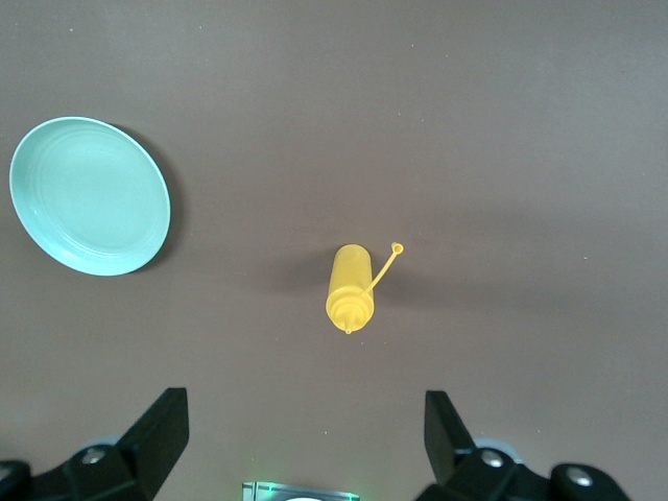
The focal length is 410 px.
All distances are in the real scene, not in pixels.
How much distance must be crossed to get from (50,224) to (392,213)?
0.446 m

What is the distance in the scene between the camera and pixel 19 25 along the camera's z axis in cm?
45.7

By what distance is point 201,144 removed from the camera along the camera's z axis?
0.493 meters

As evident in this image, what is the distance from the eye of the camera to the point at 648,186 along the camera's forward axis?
48.6 cm

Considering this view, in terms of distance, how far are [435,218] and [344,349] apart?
0.225 meters

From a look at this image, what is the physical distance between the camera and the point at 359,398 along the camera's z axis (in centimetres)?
60.7

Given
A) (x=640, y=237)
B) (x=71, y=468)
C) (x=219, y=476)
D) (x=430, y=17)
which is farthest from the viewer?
(x=219, y=476)

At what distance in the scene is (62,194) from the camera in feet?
1.687

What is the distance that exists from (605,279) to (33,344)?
2.686ft

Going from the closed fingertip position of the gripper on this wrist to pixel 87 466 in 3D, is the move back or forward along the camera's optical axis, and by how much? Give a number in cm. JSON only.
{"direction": "back", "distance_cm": 6.3}

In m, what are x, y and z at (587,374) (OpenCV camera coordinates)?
(0.361, 0.176, 0.576)

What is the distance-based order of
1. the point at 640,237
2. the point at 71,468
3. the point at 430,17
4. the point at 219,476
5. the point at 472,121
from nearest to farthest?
the point at 71,468 → the point at 430,17 → the point at 472,121 → the point at 640,237 → the point at 219,476

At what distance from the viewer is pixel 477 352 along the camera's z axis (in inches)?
22.47

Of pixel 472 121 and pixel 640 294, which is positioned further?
pixel 640 294

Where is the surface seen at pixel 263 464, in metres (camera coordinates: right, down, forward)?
(-0.120, 0.351, 0.661)

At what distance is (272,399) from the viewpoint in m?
0.614

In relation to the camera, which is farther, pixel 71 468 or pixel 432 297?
pixel 432 297

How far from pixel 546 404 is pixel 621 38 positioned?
48.7 centimetres

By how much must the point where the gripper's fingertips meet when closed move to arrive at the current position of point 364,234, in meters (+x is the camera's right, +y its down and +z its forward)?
(0.047, -0.082, 0.356)

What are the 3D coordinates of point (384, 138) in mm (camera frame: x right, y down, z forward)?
(57, -135, 481)

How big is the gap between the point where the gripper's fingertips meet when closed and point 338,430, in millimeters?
515

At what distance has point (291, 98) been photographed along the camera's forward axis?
471mm

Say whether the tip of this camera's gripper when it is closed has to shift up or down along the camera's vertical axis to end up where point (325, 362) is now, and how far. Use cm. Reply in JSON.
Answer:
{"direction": "down", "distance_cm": 10.2}

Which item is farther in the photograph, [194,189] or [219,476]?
[219,476]

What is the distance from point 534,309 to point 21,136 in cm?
69.9

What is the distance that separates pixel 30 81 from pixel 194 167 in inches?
8.37

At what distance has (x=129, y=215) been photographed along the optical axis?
520mm
